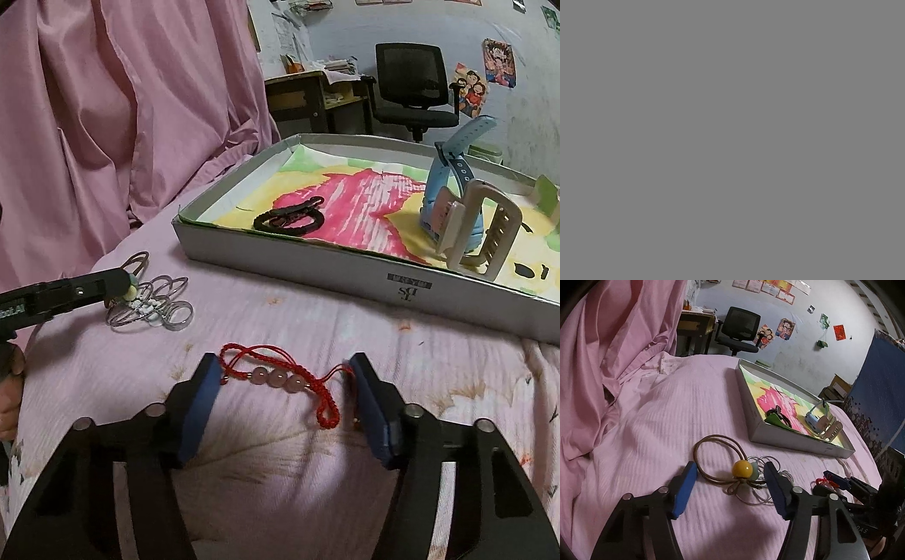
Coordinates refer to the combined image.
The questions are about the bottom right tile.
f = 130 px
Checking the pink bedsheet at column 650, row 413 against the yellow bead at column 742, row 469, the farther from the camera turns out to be the pink bedsheet.
